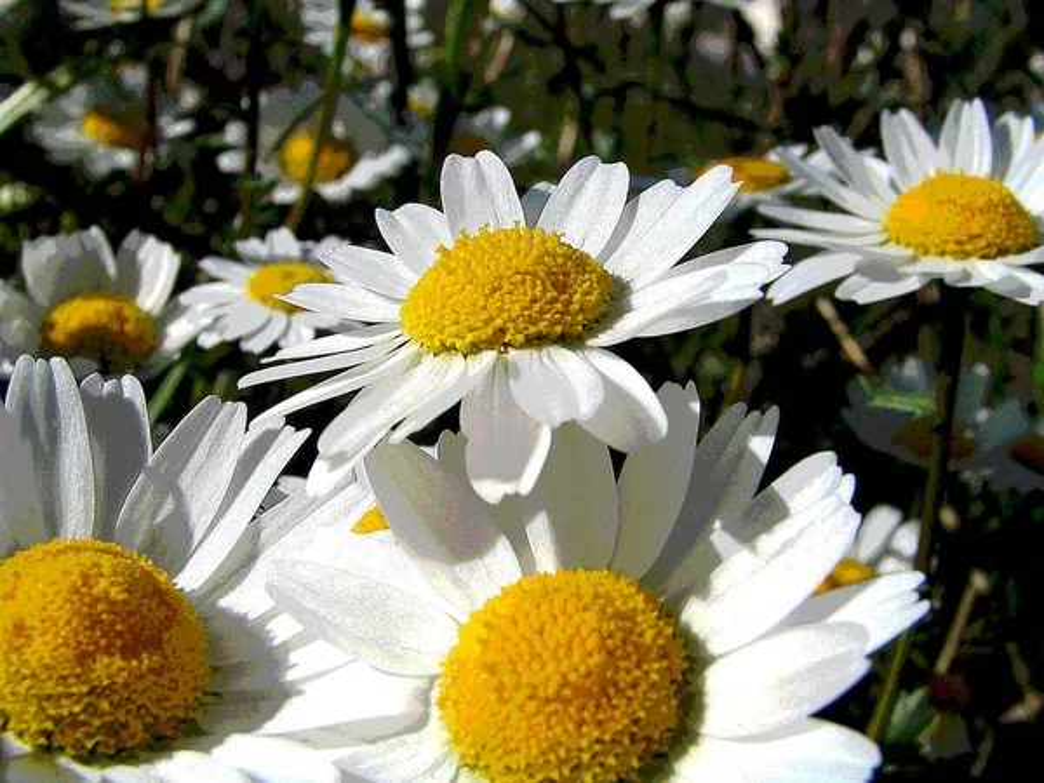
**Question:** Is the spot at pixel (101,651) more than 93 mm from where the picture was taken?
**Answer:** yes

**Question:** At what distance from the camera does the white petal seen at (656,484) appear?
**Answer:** 140 mm

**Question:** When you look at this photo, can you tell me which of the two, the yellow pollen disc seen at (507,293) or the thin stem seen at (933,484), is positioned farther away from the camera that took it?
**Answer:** the thin stem

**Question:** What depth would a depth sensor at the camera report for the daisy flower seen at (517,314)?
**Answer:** 144 mm

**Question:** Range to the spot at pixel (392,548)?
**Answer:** 140 mm

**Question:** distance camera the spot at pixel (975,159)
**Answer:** 207 mm

